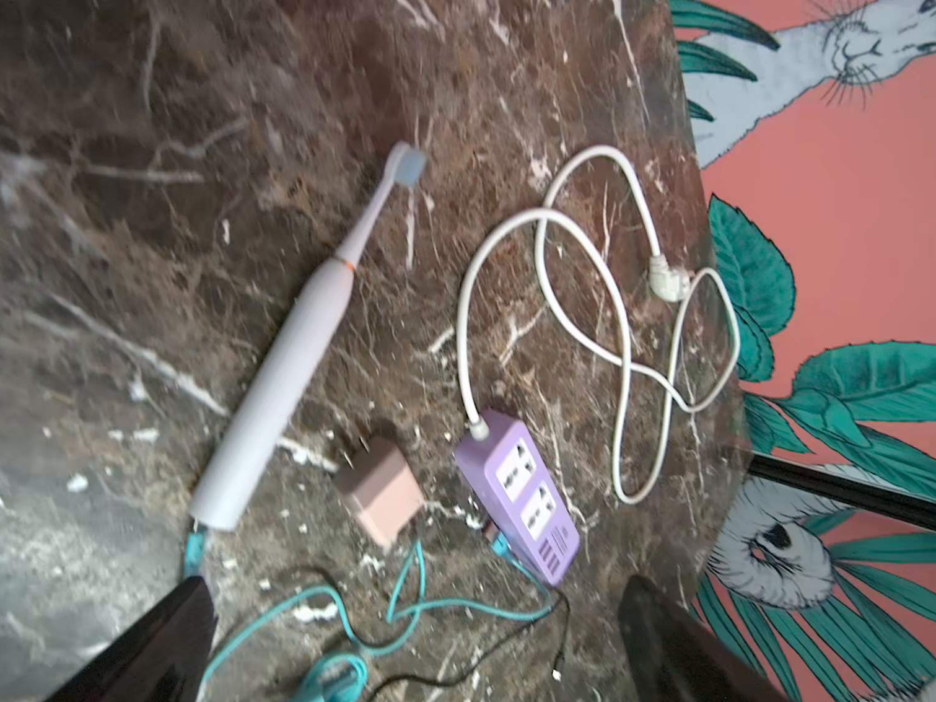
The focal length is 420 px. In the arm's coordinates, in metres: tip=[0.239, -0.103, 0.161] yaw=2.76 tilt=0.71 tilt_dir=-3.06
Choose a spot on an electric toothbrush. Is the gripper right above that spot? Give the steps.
Electric toothbrush: pixel (243, 453)
Going straight down, the gripper lands at: (242, 434)
Gap right in the picture ≈ 0.000 m
Gap up in the picture ≈ -0.008 m
Picture right, in the arm's axes = (cos(yaw), sin(yaw)) = (cos(2.76), sin(2.76)) = (-0.928, 0.372)
Picture up, in the arm's axes = (-sin(yaw), cos(yaw)) = (-0.372, -0.928)
Move = gap right × picture right + gap up × picture up = 0.000 × (-0.928, 0.372) + (-0.008) × (-0.372, -0.928) = (0.003, 0.007) m
Goal = tip + move = (0.239, -0.103) + (0.003, 0.007) = (0.242, -0.096) m
Distance to move = √(0.003² + 0.007²) = 0.008 m
Lined up (within 0.02 m)? 0.008 < 0.02, so yes
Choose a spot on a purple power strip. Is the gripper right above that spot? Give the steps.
Purple power strip: pixel (503, 468)
Going straight down, the gripper lands at: (242, 434)
Gap right in the picture ≈ 0.173 m
Gap up in the picture ≈ -0.057 m
Picture right, in the arm's axes = (cos(yaw), sin(yaw)) = (cos(2.76), sin(2.76)) = (-0.928, 0.372)
Picture up, in the arm's axes = (-sin(yaw), cos(yaw)) = (-0.372, -0.928)
Move = gap right × picture right + gap up × picture up = 0.173 × (-0.928, 0.372) + (-0.057) × (-0.372, -0.928) = (-0.139, 0.117) m
Goal = tip + move = (0.239, -0.103) + (-0.139, 0.117) = (0.100, 0.014) m
Distance to move = √((-0.139)² + 0.117²) = 0.182 m
Lined up (within 0.02 m)? 0.182 ≥ 0.02, so no
